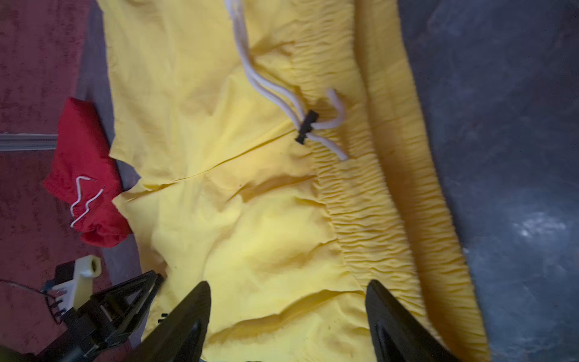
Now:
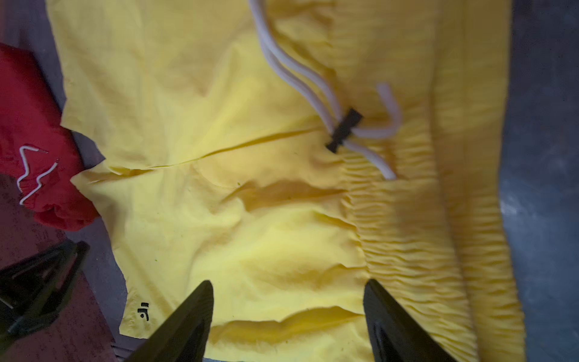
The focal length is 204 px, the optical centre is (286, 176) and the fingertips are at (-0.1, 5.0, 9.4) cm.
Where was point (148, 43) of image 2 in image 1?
[174, 83]
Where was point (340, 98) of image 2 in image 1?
[304, 104]
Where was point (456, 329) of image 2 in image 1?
[405, 279]
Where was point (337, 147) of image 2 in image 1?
[304, 139]
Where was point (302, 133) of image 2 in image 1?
[283, 136]
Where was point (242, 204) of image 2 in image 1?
[241, 199]
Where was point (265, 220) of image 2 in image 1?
[258, 209]
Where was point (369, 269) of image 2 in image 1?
[339, 240]
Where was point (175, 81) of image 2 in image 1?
[191, 108]
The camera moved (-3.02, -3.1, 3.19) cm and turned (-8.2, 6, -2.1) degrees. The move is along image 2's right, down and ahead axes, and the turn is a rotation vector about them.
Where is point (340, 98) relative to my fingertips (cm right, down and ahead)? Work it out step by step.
Same point in image 1: (304, 104)
Lens distortion: small
Without the rotation = (304, 104) rotated by (8.2, -6, 2.1) degrees = (286, 70)
Disparity in x = 286 - 340 = -54 px
Pixels from centre = 286 - 286 = 0 px
Depth = (focal length × move right - pixels from centre × move ahead) / disparity = (204 × (-3.02) - 0 × 3.19) / (-54) = (-616.08 - 0) / (-54) = -616.08 / (-54) = 11.4 cm
Right of the camera ≈ 3.1 cm
Down from the camera ≈ -4.1 cm
Offset = (right, down, depth) - fingertips = (3.1, -4.1, 11.4) - (-0.1, 5.0, 9.4) = (3.2, -9.1, 2.0) cm
Would the fingertips close on that exact spot? no
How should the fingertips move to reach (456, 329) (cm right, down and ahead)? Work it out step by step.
Same point in image 1: (405, 279)
Lens distortion: small
Without the rotation = (405, 279) rotated by (8.2, -6, 2.1) degrees = (369, 244)
Disparity in x = 369 - 456 = -87 px
Pixels from centre = 369 - 286 = 83 px
Depth = (focal length × move right - pixels from centre × move ahead) / disparity = (204 × (-3.02) - 83 × 3.19) / (-87) = (-616.08 - 264.77) / (-87) = -880.85 / (-87) = 10.1 cm
Right of the camera ≈ 8.5 cm
Down from the camera ≈ 7.2 cm
Offset = (right, down, depth) - fingertips = (8.5, 7.2, 10.1) - (-0.1, 5.0, 9.4) = (8.6, 2.2, 0.7) cm
Would the fingertips close on that exact spot? no
